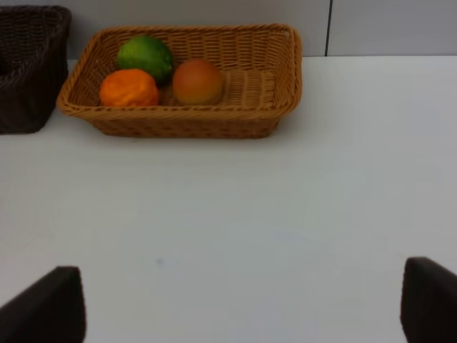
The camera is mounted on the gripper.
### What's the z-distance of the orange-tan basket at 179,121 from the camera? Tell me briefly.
0.518 metres, roughly.

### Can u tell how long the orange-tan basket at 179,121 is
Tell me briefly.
Estimated 0.293 metres.

